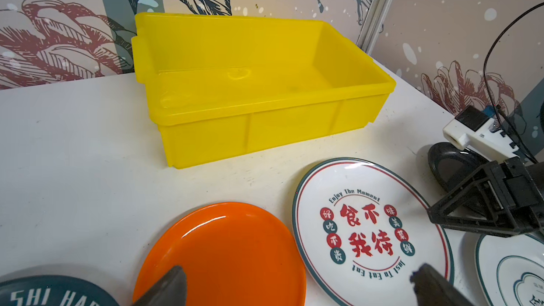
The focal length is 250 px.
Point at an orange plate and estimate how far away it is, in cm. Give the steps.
Position in the image: (223, 271)
Edge pixels: (136, 281), (306, 281)
Size in pixels = 306 - 136 = 170 px
Physical size ~ 15.5 cm
Depth = focal length * physical size / size in pixels = 250 * 15.5 / 170 = 22.8 cm
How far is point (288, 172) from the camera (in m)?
0.361
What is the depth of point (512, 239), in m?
0.356
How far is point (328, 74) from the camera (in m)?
0.548
